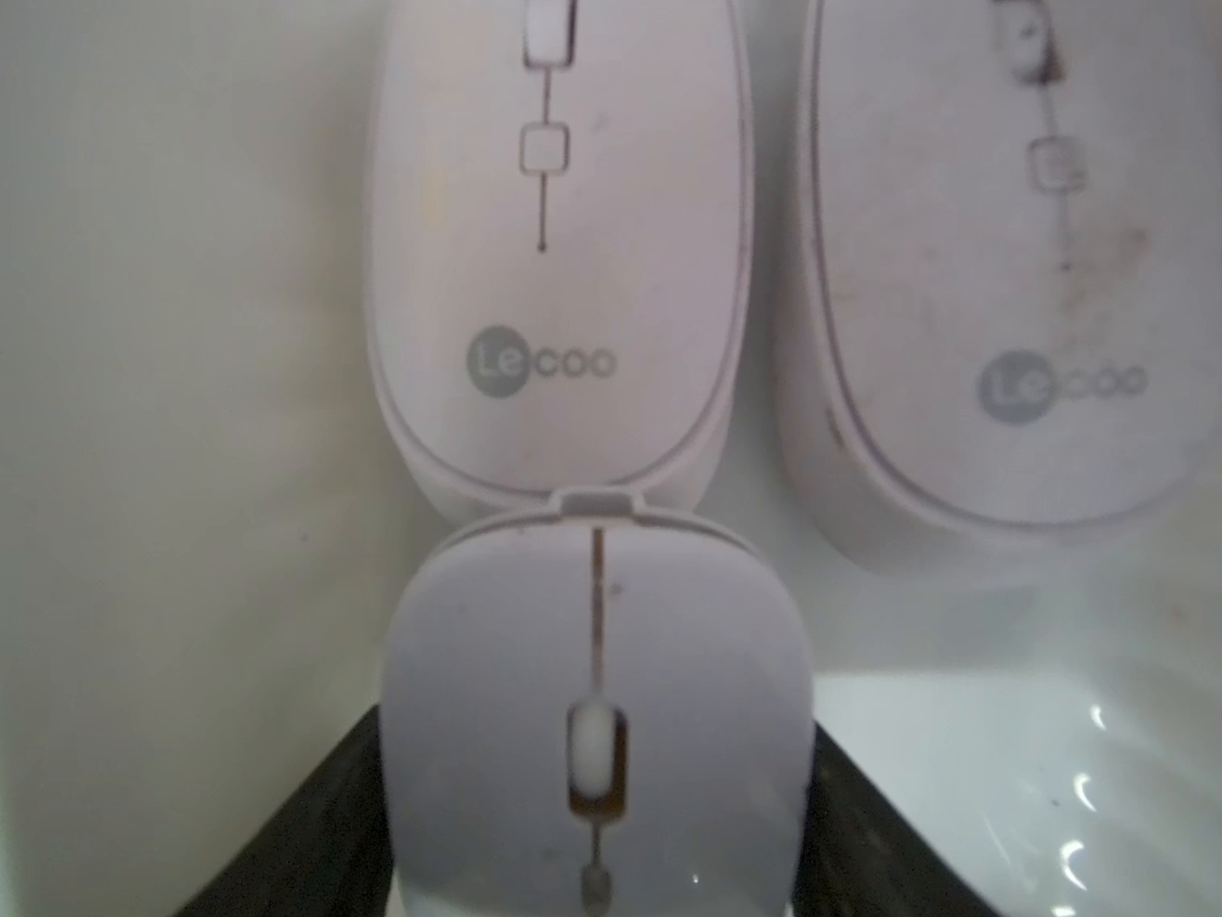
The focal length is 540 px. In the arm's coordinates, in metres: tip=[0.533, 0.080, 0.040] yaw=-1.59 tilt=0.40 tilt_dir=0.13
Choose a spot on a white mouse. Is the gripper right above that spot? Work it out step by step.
White mouse: at (596, 715)
Where the gripper would land: (591, 744)
Error right in the image ≈ 0.002 m
Error up in the image ≈ 0.021 m
Image right, in the arm's axes = (cos(yaw), sin(yaw)) = (cos(-1.59), sin(-1.59)) = (-0.019, -1.000)
Image up, in the arm's axes = (-sin(yaw), cos(yaw)) = (1.000, -0.019)
Move = error right · image right + error up · image up = 0.002 · (-0.019, -1.000) + 0.021 · (1.000, -0.019) = (0.021, -0.002) m
New position = tip + move = (0.533, 0.080) + (0.021, -0.002) = (0.554, 0.078) m
Length of the move = √(0.021² + (-0.002)²) = 0.021 m
Lined up (within 0.02 m)? 0.021 ≥ 0.02, so no
